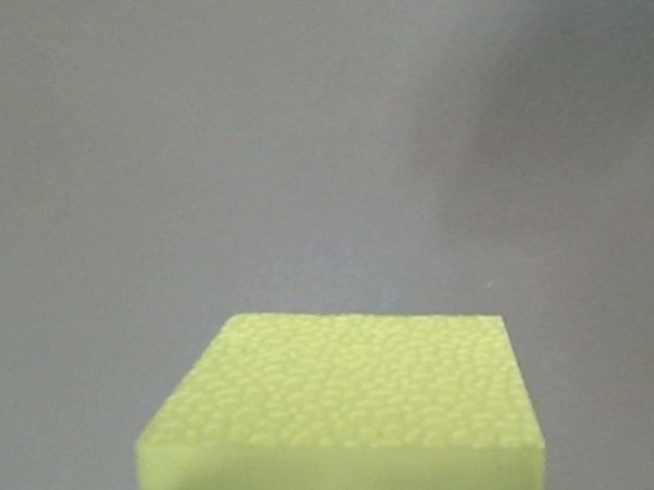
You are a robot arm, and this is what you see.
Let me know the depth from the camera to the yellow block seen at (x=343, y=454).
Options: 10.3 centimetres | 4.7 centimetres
10.3 centimetres
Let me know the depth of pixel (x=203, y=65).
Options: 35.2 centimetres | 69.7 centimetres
35.2 centimetres
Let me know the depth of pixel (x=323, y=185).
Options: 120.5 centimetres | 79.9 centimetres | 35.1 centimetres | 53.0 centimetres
35.1 centimetres
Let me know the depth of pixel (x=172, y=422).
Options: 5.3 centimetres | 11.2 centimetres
11.2 centimetres
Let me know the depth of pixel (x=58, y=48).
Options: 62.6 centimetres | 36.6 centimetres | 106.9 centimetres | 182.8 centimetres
36.6 centimetres
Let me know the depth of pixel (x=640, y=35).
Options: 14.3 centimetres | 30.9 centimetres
30.9 centimetres
